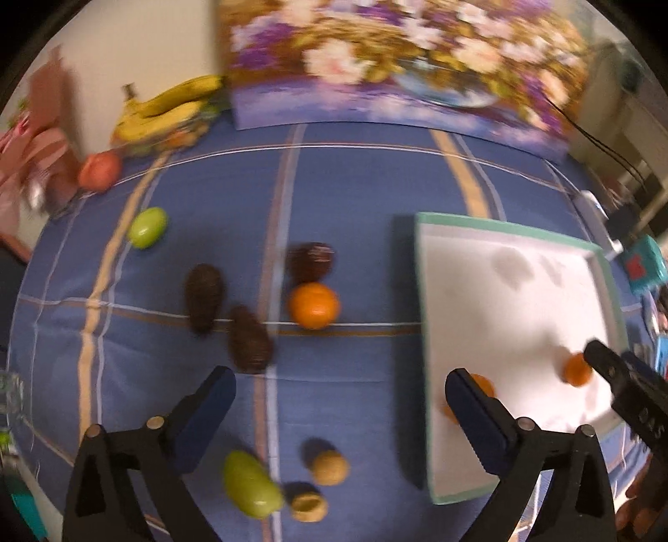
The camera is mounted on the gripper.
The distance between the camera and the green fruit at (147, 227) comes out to 209 mm.
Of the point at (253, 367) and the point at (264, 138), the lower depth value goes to the point at (253, 367).
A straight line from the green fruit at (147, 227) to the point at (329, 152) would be 226 mm long.
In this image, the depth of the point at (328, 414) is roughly 171 mm.
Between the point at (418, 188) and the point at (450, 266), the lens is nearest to the point at (450, 266).
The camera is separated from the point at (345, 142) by 285 mm.
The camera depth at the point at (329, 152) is 276 mm.
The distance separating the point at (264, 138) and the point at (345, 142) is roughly 115 mm.
